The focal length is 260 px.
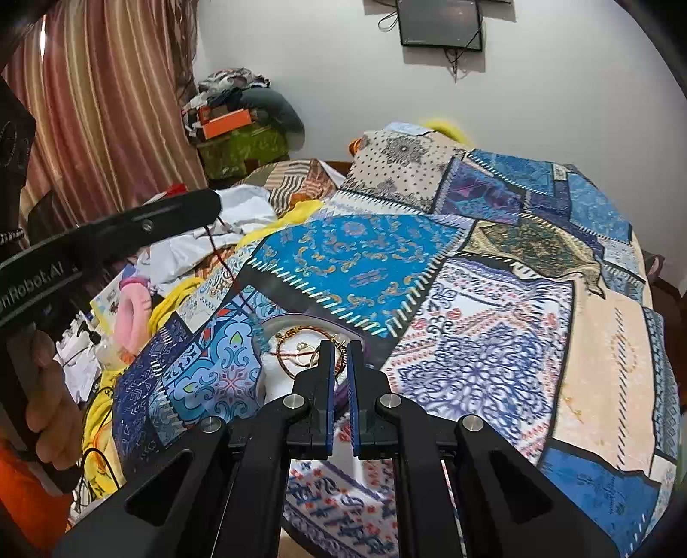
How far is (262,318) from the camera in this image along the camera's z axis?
280 mm

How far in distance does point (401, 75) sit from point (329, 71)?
1.388 feet

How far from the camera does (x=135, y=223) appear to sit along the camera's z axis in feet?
0.27

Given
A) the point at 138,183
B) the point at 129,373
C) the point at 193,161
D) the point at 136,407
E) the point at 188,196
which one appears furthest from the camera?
the point at 193,161

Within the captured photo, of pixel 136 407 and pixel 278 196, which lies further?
pixel 278 196

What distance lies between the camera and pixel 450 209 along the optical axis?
0.50 meters

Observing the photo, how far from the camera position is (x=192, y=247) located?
65.4 cm

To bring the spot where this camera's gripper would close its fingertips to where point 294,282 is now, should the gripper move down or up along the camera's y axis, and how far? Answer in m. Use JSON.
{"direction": "up", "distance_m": 0.039}

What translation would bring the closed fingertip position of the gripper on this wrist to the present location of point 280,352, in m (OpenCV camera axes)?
(-0.048, 0.023, 0.095)

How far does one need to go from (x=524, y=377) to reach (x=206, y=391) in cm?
27.3

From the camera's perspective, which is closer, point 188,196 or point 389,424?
point 389,424

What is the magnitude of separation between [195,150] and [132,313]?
138.2 centimetres

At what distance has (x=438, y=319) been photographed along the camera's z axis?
251mm

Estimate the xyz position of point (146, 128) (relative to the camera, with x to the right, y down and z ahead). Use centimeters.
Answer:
(-120.4, -99.2, 115.4)

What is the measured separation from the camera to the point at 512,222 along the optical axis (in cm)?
36.8

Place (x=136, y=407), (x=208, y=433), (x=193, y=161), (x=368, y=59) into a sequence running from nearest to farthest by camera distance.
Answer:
(x=208, y=433)
(x=136, y=407)
(x=368, y=59)
(x=193, y=161)

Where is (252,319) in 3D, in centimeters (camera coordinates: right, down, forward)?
(-9.0, 3.9, 28.0)

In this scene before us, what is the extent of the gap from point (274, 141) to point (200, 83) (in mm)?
720

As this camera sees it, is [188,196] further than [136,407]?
No

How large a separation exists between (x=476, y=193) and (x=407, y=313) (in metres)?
0.43

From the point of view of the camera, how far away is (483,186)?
1.669 ft

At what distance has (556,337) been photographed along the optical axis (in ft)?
0.55

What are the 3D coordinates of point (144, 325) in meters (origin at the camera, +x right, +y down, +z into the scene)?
(-0.450, 0.098, 0.505)

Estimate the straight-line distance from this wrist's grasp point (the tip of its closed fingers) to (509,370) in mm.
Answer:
133

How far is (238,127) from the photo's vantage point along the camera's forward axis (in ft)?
4.04

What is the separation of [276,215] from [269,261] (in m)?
0.56

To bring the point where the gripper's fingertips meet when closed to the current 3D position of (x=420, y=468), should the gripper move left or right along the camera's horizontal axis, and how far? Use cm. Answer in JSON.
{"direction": "right", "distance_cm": 2.0}
